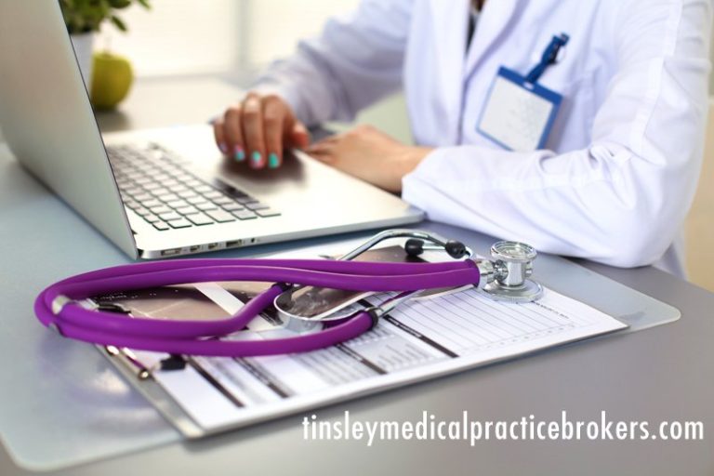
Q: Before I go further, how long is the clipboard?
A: 0.29m
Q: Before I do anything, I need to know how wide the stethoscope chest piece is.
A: 0.04m
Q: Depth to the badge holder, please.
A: 1.17m
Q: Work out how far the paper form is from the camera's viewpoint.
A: 0.74m
